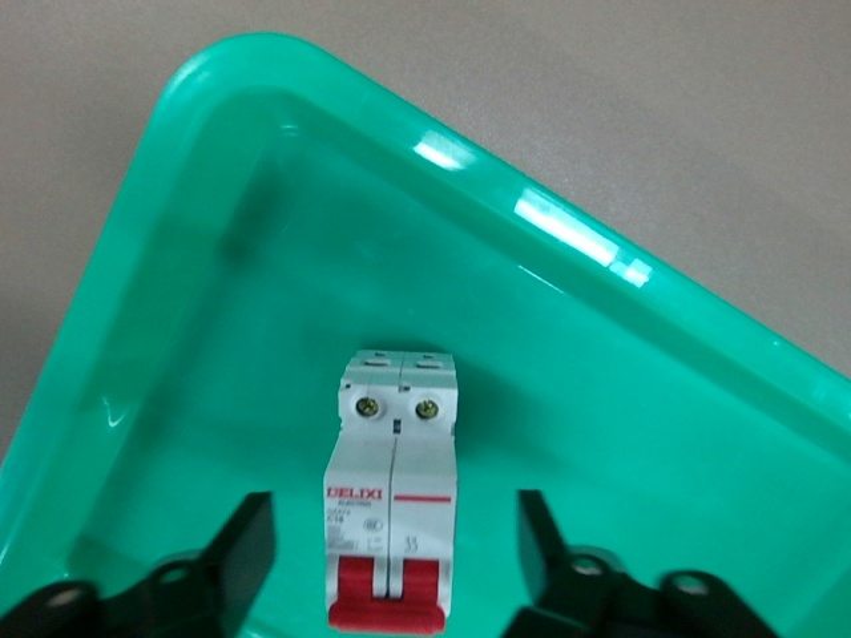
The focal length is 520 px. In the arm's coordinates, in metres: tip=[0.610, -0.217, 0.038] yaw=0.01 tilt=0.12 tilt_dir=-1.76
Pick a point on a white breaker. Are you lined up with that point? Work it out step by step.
White breaker: pixel (395, 480)
Going straight down, the gripper lands at: (394, 508)
Error right in the image ≈ 0.002 m
Error up in the image ≈ 0.025 m
Image right, in the arm's axes = (cos(yaw), sin(yaw)) = (cos(0.01), sin(0.01)) = (1.000, 0.010)
Image up, in the arm's axes = (-sin(yaw), cos(yaw)) = (-0.010, 1.000)
Move = error right * image right + error up * image up = 0.002 * (1.000, 0.010) + 0.025 * (-0.010, 1.000) = (0.002, 0.025) m
Goal = tip + move = (0.610, -0.217) + (0.002, 0.025) = (0.612, -0.192) m
Length of the move = sqrt(0.002^2 + 0.025^2) = 0.025 m
Lined up (within 0.02 m)? 0.025 >= 0.02, so no
